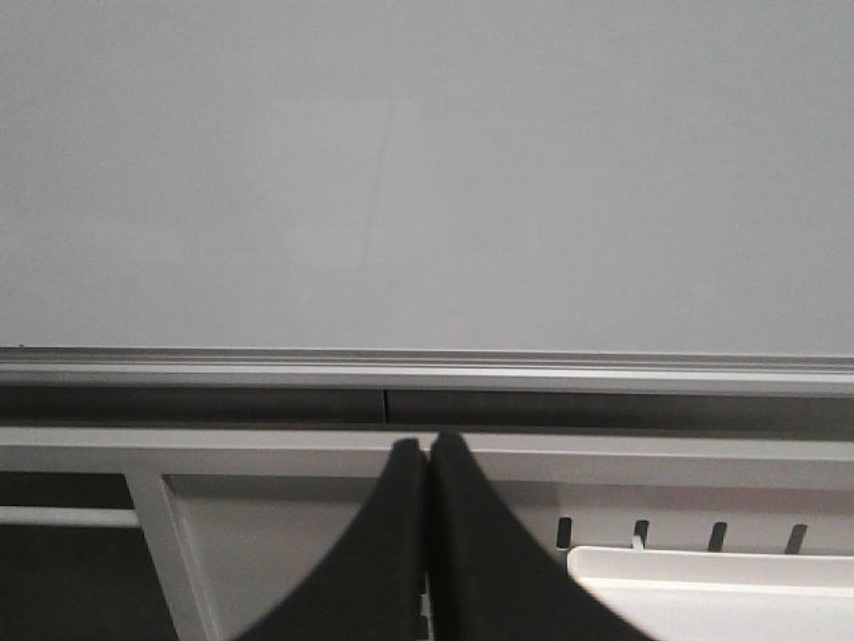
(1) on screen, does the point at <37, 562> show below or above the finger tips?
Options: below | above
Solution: below
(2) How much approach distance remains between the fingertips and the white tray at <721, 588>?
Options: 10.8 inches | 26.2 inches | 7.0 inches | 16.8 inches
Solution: 7.0 inches
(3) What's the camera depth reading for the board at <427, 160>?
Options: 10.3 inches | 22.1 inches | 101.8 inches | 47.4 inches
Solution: 10.3 inches
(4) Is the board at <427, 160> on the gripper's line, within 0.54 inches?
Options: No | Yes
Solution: No
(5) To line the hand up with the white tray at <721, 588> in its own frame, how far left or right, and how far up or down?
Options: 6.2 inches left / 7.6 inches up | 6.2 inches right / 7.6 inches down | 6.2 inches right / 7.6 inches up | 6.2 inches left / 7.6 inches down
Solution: 6.2 inches right / 7.6 inches down
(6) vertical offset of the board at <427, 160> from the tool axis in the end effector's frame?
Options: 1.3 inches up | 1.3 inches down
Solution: 1.3 inches up
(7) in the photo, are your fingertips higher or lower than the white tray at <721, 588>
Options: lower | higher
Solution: higher
